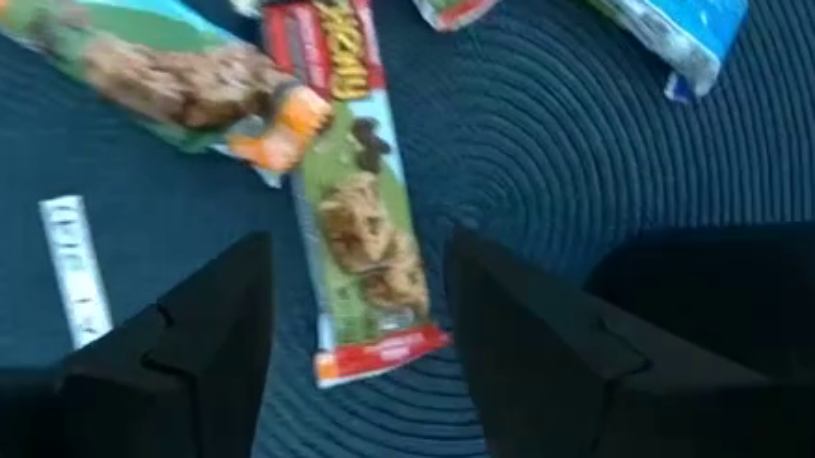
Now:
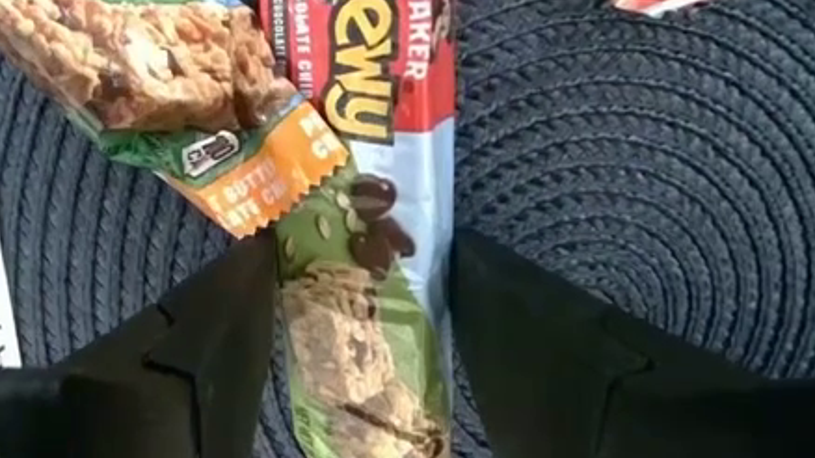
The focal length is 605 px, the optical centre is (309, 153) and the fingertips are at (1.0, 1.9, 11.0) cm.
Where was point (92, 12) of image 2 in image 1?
[170, 59]
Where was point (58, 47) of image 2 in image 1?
[152, 83]
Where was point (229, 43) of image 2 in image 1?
[248, 65]
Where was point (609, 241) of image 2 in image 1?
[469, 170]
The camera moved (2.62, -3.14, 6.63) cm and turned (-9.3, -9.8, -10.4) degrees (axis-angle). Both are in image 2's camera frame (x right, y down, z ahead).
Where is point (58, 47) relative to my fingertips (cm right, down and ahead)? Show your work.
Same point in image 1: (152, 83)
Lens distortion: small
With the camera's turn undone = (152, 83) rotated by (9.3, 9.8, 10.4) degrees = (279, -34)
Parallax in x = 279 - 58 = 221 px
Pixels from centre = 279 - 309 = -30 px
Depth = (focal length * move right - pixels from centre * move ahead) / parallax = (605 * 2.62 - (-30) * 6.63) / 221 = (1585.1 - (-198.9)) / 221 = 1784 / 221 = 8.1 cm
Right of the camera = (x - centre x) * depth / focal length = (58 - 309) * 8.1 / 605 = -3.4 cm
Down from the camera = (y - centre y) * depth / focal length = (47 - 153) * 8.1 / 605 = -1.4 cm
From the fingertips = (right, down, depth) - fingertips = (-3.4, -1.4, 8.1) - (1.0, 1.9, 11.0) = (-4.4, -3.3, -2.9) cm
Would closing now pinch that exact spot? no
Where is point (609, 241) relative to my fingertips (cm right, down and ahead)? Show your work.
Same point in image 1: (469, 170)
Lens distortion: small
With the camera's turn undone = (469, 170) rotated by (9.3, 9.8, 10.4) degrees = (590, 110)
Parallax in y = 110 - 241 = -131 px
Pixels from centre = 110 - 153 = -43 px
Depth = (focal length * move down - pixels from centre * move ahead) / parallax = (605 * (-3.14) - (-43) * 6.63) / (-131) = (-1899.7 - (-285.09)) / (-131) = -1614.61 / (-131) = 12.3 cm
Right of the camera = (x - centre x) * depth / focal length = (609 - 309) * 12.3 / 605 = 6.1 cm
Down from the camera = (y - centre y) * depth / focal length = (241 - 153) * 12.3 / 605 = 1.8 cm
From the fingertips = (right, down, depth) - fingertips = (6.1, 1.8, 12.3) - (1.0, 1.9, 11.0) = (5.1, -0.1, 1.3) cm
Would closing now pinch that exact spot? no
